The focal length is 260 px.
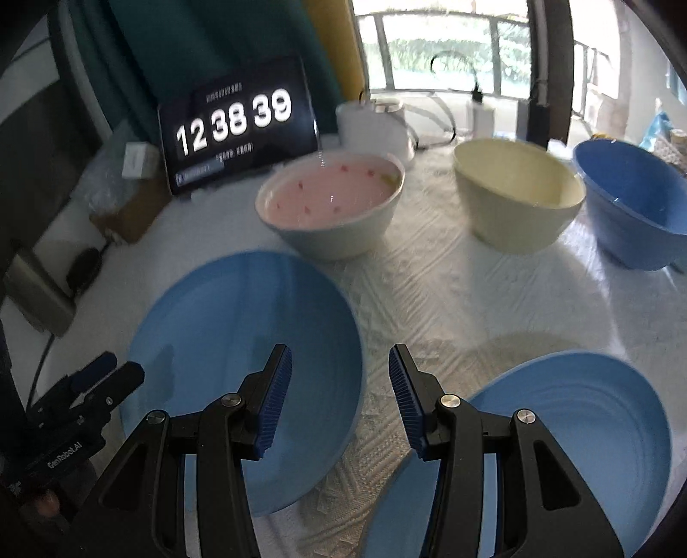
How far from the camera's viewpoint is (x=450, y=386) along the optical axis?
138 millimetres

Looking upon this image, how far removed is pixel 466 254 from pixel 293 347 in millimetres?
150

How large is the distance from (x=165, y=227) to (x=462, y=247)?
15.10 inches

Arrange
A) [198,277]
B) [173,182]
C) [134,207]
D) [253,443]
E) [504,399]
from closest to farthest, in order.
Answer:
[253,443], [504,399], [198,277], [134,207], [173,182]

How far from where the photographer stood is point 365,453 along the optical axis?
0.405 feet

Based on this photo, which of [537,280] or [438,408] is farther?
[537,280]

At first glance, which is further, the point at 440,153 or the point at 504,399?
the point at 440,153

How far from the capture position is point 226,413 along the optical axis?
2.70 inches

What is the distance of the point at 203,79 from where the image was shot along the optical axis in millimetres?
289

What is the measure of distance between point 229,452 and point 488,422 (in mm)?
79

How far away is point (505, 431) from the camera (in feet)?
0.20

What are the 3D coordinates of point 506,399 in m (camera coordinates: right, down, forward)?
(0.088, 0.063, 0.110)

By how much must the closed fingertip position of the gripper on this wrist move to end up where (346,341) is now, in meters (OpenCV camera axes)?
(0.002, -0.001, 0.021)

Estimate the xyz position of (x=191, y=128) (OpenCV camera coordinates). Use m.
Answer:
(-0.226, -0.231, 0.305)

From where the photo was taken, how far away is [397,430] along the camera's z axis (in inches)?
5.06

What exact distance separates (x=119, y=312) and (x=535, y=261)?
43.5 cm

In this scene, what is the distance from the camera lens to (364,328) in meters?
0.17

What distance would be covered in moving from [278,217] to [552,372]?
0.753ft

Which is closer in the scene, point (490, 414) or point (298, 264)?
point (490, 414)

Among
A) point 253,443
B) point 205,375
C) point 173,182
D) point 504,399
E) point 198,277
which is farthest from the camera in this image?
point 173,182

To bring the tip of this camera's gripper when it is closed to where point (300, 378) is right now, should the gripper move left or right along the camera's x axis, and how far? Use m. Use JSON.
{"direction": "left", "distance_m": 0.026}

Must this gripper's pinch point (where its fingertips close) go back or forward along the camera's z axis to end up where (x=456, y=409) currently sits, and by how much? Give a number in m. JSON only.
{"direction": "back", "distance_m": 0.059}

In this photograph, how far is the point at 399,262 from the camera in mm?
205

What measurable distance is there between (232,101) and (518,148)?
0.37 m

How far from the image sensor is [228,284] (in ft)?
0.65

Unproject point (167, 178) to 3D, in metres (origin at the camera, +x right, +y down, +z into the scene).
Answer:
(-0.274, -0.163, 0.331)

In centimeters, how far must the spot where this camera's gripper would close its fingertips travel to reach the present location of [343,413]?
3.4
